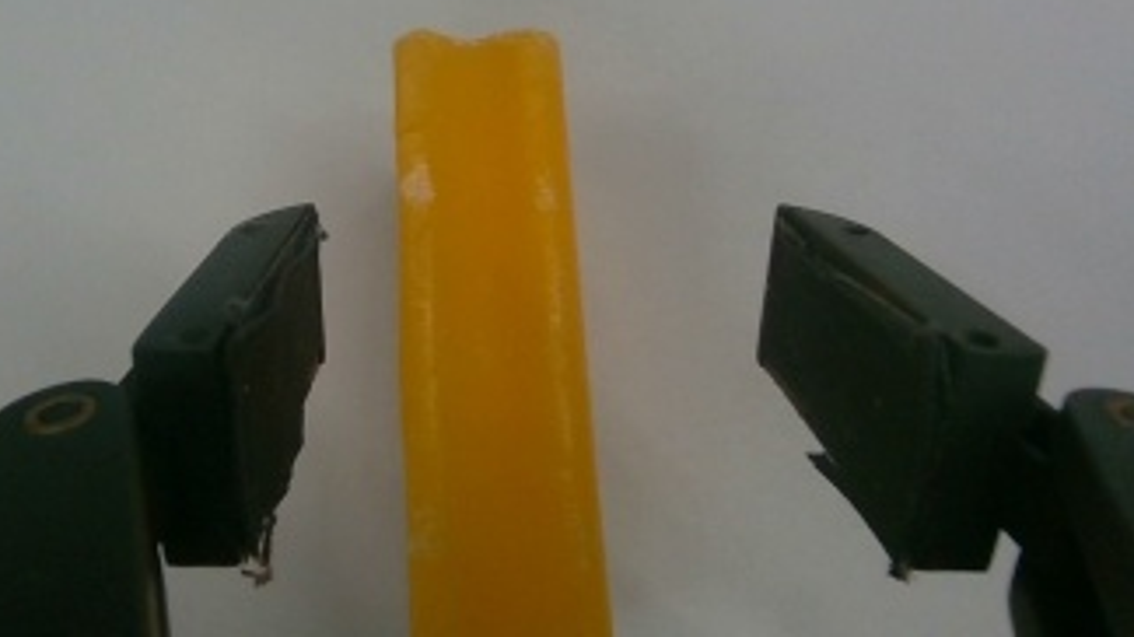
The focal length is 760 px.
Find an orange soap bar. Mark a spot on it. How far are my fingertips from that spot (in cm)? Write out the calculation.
Where the fingertips would meet: at (538, 260), depth ≈ 11.2 cm
Orange soap bar: at (509, 575), depth ≈ 10.3 cm
Ahead = object depth - fingertip depth = 10.3 - 11.2 = -0.9 cm
Right of the fingertips ≈ -0.5 cm
Down from the fingertips ≈ 4.2 cm
Total distance = sqrt(ahead^2 + right^2 + down^2) = sqrt((-0.9)^2 + (-0.5)^2 + 4.2^2) = 4.3 cm
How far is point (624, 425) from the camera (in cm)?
17.5
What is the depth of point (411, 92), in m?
0.122
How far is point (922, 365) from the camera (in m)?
0.069
